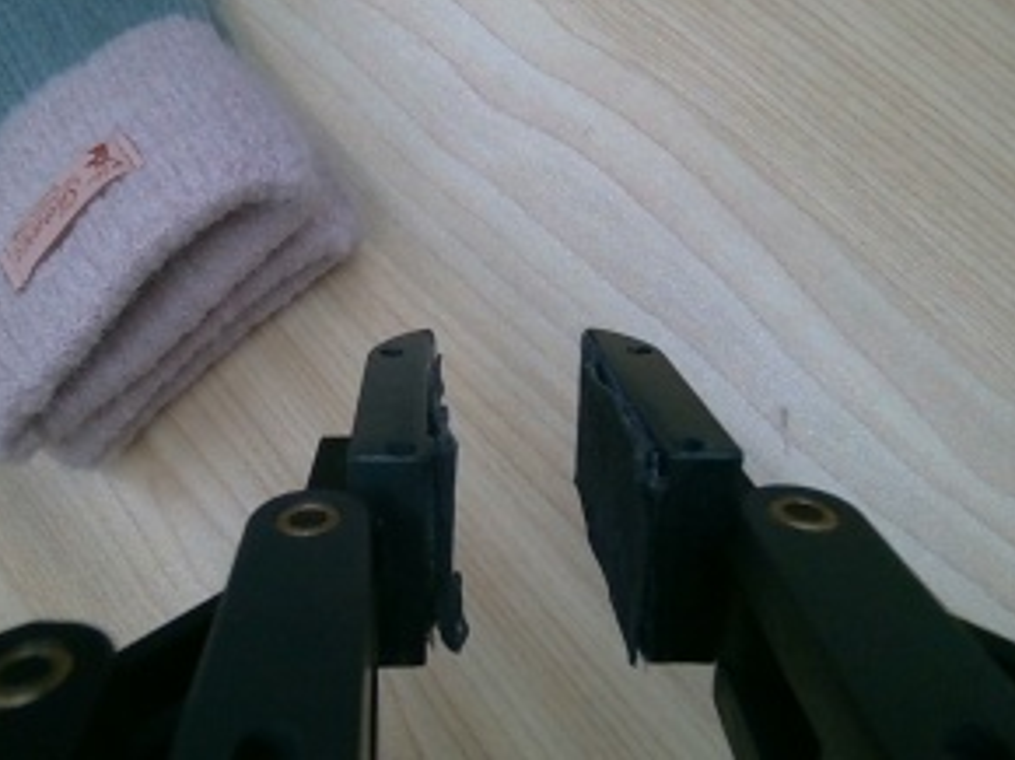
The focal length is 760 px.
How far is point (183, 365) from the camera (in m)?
0.154
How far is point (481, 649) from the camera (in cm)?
14.8
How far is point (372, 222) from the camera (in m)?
0.169
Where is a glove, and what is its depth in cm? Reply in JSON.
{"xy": [127, 218], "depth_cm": 12.5}
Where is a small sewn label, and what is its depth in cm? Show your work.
Position in the image: (113, 155)
Edges: (6, 270), (129, 140)
Size in pixels = sqrt((129 - 6)**2 + (270 - 140)**2) = 179 px
Physical size ~ 3.1 cm
Distance = focal length * physical size / size in pixels = 760 * 3.1 / 179 = 13.2 cm
